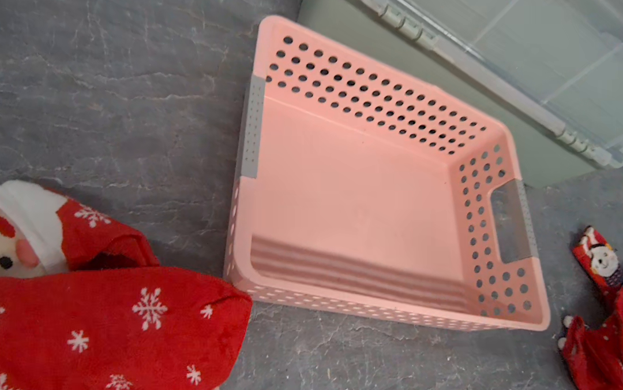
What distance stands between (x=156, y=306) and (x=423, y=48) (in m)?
0.311

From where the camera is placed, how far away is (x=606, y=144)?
452 mm

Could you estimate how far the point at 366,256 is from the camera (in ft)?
1.223

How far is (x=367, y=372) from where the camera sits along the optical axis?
33.1 cm

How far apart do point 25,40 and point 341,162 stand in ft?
0.931

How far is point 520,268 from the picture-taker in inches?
14.75

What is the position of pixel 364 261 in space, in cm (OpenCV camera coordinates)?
(5.1, 6.0, 36.9)

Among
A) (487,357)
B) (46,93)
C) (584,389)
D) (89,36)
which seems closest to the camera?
(46,93)

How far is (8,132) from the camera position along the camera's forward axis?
27.3 cm

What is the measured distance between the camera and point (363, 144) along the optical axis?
425mm

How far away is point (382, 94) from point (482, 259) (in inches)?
7.62

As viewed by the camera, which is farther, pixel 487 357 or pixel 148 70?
pixel 487 357

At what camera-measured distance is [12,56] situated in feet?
0.961

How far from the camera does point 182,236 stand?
30.2cm

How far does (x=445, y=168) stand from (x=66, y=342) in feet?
1.372

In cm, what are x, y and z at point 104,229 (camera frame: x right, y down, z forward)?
(-13.1, 2.0, 24.2)

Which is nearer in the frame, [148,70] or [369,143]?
[148,70]

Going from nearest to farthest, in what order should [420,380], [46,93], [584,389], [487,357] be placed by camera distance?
1. [46,93]
2. [420,380]
3. [487,357]
4. [584,389]

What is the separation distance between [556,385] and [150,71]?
53.1cm

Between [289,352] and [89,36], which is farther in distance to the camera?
[89,36]

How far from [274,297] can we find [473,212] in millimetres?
262

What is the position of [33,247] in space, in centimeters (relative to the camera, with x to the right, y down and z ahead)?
(-16.8, 3.0, 23.1)

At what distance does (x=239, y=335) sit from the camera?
277 mm
